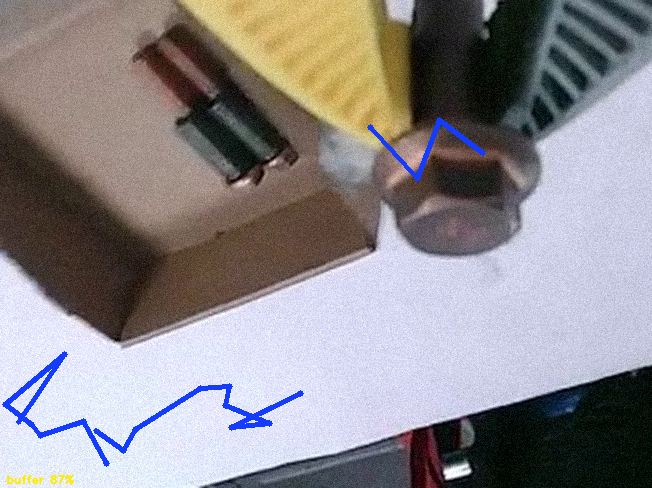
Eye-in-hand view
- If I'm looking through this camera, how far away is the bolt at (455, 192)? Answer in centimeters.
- Seen from the camera, the bolt at (455, 192) lies at a depth of 10.7 centimetres.
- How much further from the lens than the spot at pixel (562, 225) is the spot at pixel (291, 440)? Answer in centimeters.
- The spot at pixel (291, 440) sits deeper in the scene than the spot at pixel (562, 225), by 16.3 centimetres.
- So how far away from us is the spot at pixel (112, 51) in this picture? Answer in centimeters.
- The camera depth at the spot at pixel (112, 51) is 37.4 centimetres.
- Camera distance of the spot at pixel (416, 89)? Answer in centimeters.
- The range from the camera to the spot at pixel (416, 89) is 11.7 centimetres.
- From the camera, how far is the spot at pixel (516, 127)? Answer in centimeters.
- From the viewpoint of this photo, the spot at pixel (516, 127) is 11.1 centimetres away.
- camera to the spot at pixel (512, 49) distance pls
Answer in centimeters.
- The spot at pixel (512, 49) has a depth from the camera of 10.4 centimetres.
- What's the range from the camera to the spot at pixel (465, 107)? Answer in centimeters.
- The image puts the spot at pixel (465, 107) at a depth of 11.3 centimetres.
